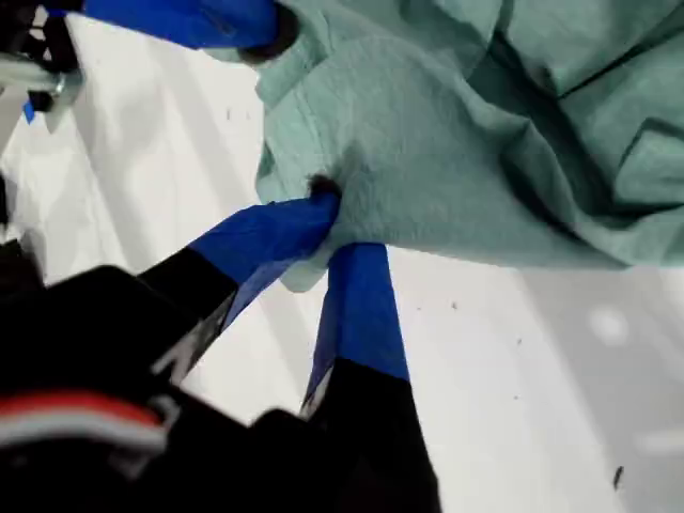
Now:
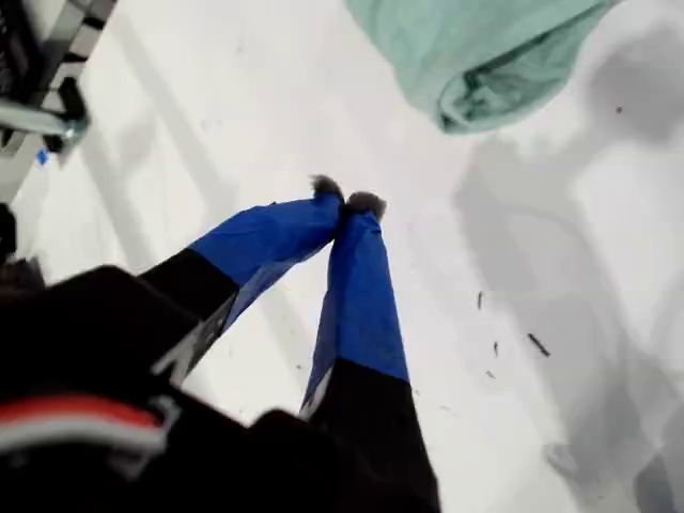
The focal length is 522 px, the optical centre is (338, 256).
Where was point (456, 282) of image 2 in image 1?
[509, 450]
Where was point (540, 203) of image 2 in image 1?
[624, 386]
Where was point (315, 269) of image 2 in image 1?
hidden
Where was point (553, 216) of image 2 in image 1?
[641, 406]
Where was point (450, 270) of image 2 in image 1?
[501, 434]
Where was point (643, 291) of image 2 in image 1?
out of view
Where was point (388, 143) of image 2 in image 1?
[418, 260]
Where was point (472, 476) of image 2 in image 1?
out of view
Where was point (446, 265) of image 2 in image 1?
[495, 426]
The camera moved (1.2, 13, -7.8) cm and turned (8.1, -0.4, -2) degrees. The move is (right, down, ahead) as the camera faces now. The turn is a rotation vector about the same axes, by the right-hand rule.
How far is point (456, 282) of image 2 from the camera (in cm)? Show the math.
Same point in image 1: (509, 450)
Lens distortion: small
Corrected for the turn = (509, 450) rotated by (-8.1, 0.4, 2) degrees = (516, 546)
Shift in y = 546 - 282 = 264 px
Pixels from centre = 546 - 256 = 290 px
Depth = (focal length · move down - pixels from centre · move ahead) / shift = (522 · 13 - 290 · (-7.8)) / 264 = (6786 - (-2262)) / 264 = 9048 / 264 = 34.3 cm
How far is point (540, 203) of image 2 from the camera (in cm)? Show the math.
Same point in image 1: (624, 386)
Lens distortion: small
Corrected for the turn = (624, 386) rotated by (-8.1, 0.4, 2) degrees = (637, 479)
Shift in y = 479 - 203 = 276 px
Pixels from centre = 479 - 256 = 223 px
Depth = (focal length · move down - pixels from centre · move ahead) / shift = (522 · 13 - 223 · (-7.8)) / 276 = (6786 - (-1739.4)) / 276 = 8525.4 / 276 = 30.9 cm
